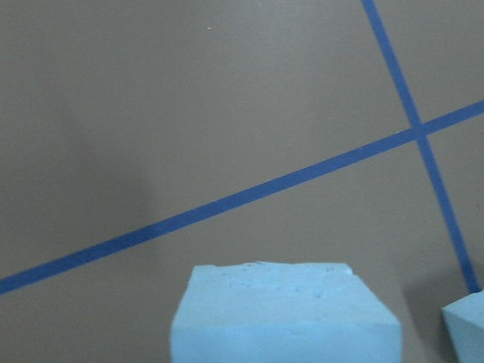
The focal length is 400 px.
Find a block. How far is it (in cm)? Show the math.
Position in the image: (255, 311)
Edge pixels: (176, 312), (390, 312)
Size in pixels = 390 - 176 = 214 px
Physical size ≈ 5.9 cm
Depth = focal length * physical size / size in pixels = 400 * 5.9 / 214 = 11.0 cm
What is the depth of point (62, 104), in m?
0.282
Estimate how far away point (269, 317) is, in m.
0.107
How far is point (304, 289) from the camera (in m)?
0.125
